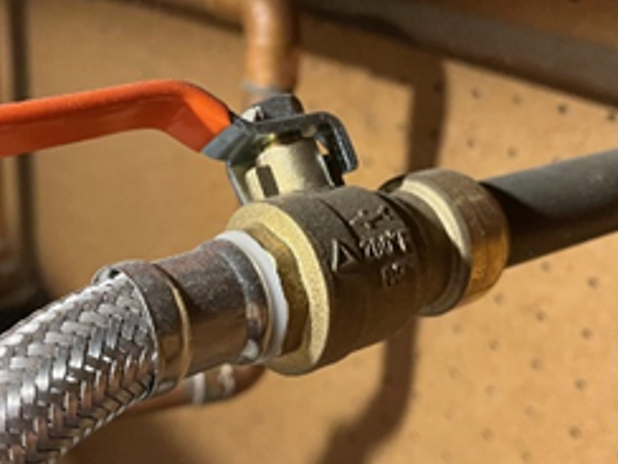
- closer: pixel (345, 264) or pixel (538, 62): pixel (345, 264)
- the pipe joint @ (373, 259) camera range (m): 0.355
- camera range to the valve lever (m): 0.343
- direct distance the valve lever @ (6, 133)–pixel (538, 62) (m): 0.241
